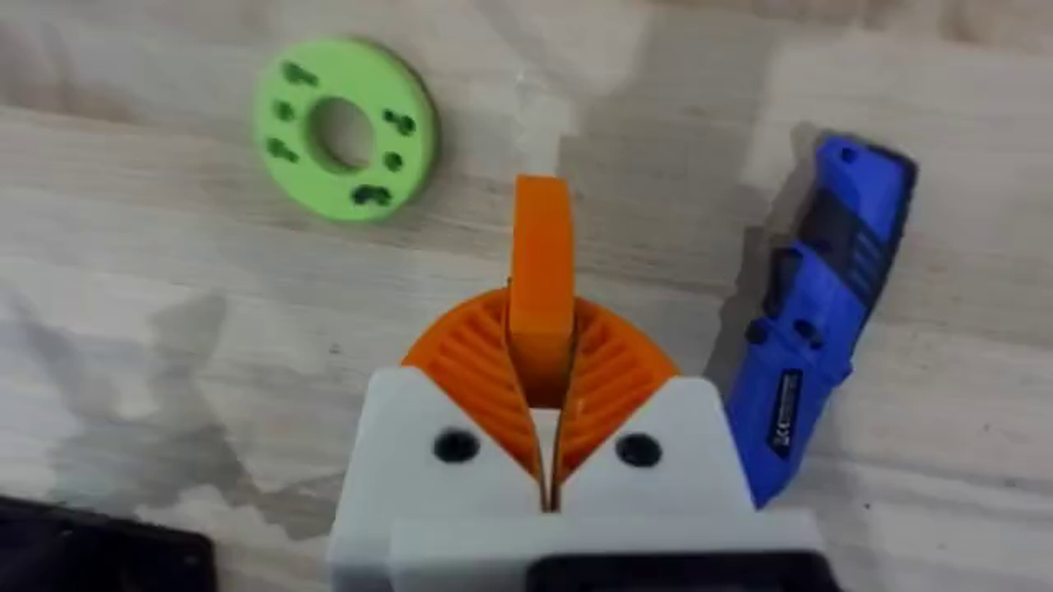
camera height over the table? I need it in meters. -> The camera is at 0.316 m.
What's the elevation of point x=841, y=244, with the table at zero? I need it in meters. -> Its height is 0.034 m.
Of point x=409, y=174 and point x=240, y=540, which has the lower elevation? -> It's point x=240, y=540.
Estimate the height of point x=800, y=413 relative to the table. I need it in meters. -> It's 0.036 m up.
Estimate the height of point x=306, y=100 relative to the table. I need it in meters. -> It's 0.022 m up.
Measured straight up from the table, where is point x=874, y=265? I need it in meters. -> It's 0.037 m up.
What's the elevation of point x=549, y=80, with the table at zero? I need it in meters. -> Its height is 0.000 m.
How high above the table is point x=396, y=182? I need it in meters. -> Its height is 0.020 m.
